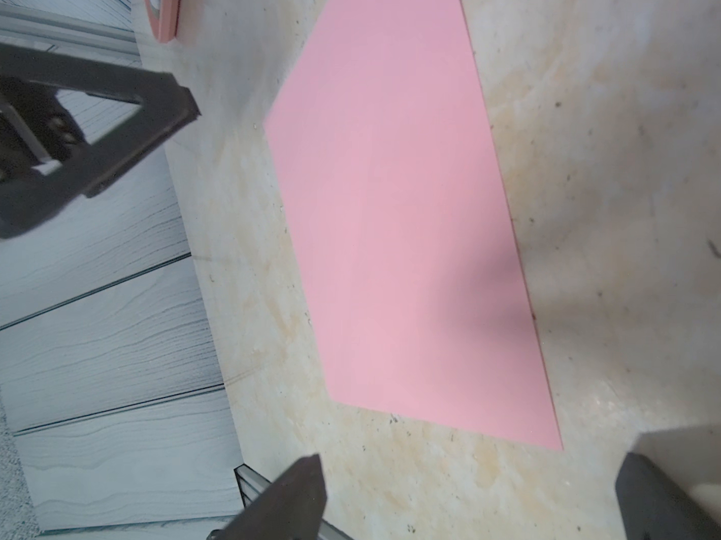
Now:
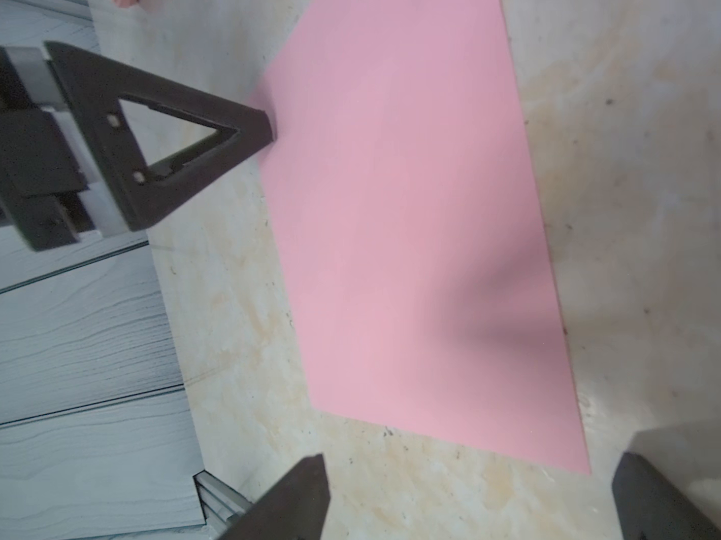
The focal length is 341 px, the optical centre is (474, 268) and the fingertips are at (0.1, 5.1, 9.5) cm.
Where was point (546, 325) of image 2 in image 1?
[518, 312]
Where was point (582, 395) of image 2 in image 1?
[551, 375]
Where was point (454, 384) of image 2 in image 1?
[446, 371]
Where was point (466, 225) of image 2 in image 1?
[449, 223]
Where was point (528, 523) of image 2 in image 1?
[513, 498]
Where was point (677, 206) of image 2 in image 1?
[618, 196]
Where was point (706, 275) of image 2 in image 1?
[646, 258]
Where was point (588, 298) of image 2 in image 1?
[551, 285]
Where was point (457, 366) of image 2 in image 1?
[448, 355]
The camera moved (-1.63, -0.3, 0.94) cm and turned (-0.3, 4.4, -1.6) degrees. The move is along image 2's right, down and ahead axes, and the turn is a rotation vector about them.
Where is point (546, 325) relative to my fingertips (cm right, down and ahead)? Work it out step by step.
Same point in image 1: (518, 312)
Lens distortion: small
Without the rotation = (518, 312) rotated by (0.3, -4.4, 1.6) degrees = (490, 311)
Shift in x = 490 − 546 = -56 px
Pixels from centre = 490 − 474 = 16 px
Depth = (focal length × move right − pixels from centre × move ahead) / shift = (341 × (-1.63) − 16 × 0.94) / (-56) = (-555.83 − 15.04) / (-56) = -570.87 / (-56) = 10.2 cm
Right of the camera = (x − centre x) × depth / focal length = (546 − 474) × 10.2 / 341 = 2.2 cm
Down from the camera = (y − centre y) × depth / focal length = (325 − 268) × 10.2 / 341 = 1.7 cm
From the fingertips = (right, down, depth) − fingertips = (2.2, 1.7, 10.2) − (0.1, 5.1, 9.5) = (2.1, -3.4, 0.7) cm
Is that point where the fingertips would close? no
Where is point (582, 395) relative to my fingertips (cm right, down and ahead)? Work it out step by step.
Same point in image 1: (551, 375)
Lens distortion: small
Without the rotation = (551, 375) rotated by (0.3, -4.4, 1.6) degrees = (521, 373)
Shift in x = 521 − 582 = -61 px
Pixels from centre = 521 − 474 = 47 px
Depth = (focal length × move right − pixels from centre × move ahead) / shift = (341 × (-1.63) − 47 × 0.94) / (-61) = (-555.83 − 44.18) / (-61) = -600.01 / (-61) = 9.8 cm
Right of the camera ≈ 3.1 cm
Down from the camera ≈ 3.4 cm
From the fingertips = (right, down, depth) − fingertips = (3.1, 3.4, 9.8) − (0.1, 5.1, 9.5) = (3.0, -1.7, 0.3) cm
Is that point where the fingertips would close? maybe
